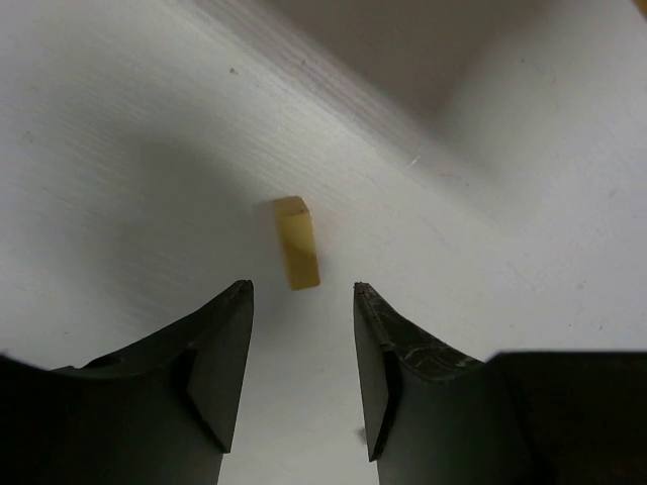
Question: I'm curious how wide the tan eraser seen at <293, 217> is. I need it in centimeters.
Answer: 1.2 centimeters.

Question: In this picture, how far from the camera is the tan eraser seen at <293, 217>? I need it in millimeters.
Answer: 145 millimeters.

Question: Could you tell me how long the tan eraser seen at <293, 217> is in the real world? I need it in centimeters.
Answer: 3.7 centimeters.

